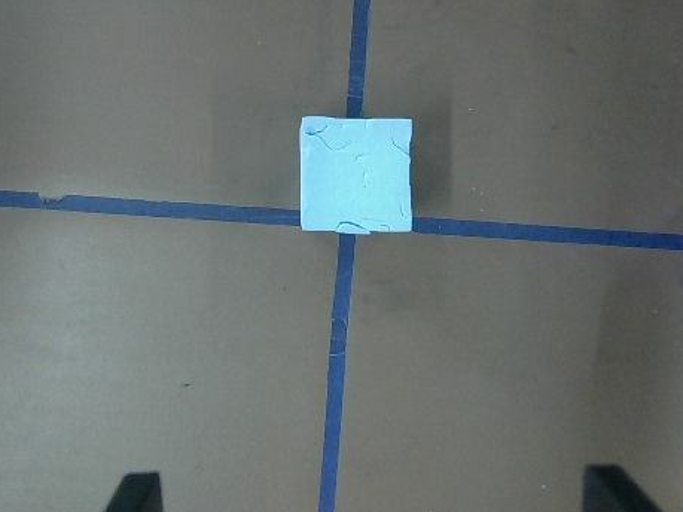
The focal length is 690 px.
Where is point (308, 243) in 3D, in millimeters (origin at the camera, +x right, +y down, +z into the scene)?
(-20, -8, 427)

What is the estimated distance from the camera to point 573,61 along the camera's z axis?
42.5 cm

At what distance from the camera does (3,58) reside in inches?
15.99

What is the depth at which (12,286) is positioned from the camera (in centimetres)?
41.9

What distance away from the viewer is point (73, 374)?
0.426 meters

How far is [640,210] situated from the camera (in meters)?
0.436

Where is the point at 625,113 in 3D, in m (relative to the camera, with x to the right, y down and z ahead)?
(0.175, -0.088, 0.430)

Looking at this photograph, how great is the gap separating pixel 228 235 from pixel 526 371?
0.205 meters

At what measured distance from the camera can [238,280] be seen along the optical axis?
0.427m

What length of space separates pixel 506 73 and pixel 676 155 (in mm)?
118

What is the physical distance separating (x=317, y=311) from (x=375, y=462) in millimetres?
103

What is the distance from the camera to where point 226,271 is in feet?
1.397

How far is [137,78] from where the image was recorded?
412 mm

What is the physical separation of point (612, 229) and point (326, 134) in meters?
0.197

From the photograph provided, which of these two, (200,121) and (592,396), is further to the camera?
(592,396)

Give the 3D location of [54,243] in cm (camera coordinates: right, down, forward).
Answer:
(-17.6, -0.8, 41.8)

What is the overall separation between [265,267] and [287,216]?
1.35 inches

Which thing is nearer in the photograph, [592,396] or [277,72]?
[277,72]

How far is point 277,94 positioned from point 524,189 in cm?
16.3

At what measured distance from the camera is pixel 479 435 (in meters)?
0.444
